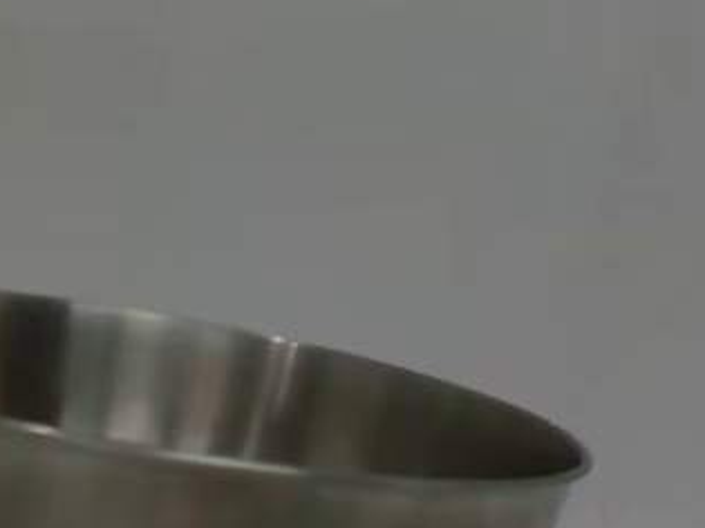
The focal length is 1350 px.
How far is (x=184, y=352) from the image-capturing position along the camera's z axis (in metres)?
0.460

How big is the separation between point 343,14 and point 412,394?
22.9cm

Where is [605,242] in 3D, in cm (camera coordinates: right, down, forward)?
(10.5, -0.9, 56.0)

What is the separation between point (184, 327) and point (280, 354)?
0.034 metres

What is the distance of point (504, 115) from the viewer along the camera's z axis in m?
0.577

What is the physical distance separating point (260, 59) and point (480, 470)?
284 mm

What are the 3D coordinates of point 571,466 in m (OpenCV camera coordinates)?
(0.060, 0.056, 0.370)

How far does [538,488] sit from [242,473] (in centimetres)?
7.9

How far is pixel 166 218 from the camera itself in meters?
0.659

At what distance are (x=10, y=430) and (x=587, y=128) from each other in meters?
0.348

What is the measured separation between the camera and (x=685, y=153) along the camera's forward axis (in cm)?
54.3

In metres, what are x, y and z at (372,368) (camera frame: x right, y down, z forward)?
(0.007, 0.035, 0.453)

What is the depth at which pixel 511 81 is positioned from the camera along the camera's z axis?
57.5 centimetres

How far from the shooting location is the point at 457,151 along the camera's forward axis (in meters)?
0.588

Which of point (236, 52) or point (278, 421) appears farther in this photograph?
point (236, 52)

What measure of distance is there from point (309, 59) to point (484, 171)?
100 mm

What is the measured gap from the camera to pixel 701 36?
537mm

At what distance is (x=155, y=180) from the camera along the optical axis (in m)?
0.661

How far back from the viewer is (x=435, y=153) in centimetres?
59.3

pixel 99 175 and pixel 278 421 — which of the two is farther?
pixel 99 175
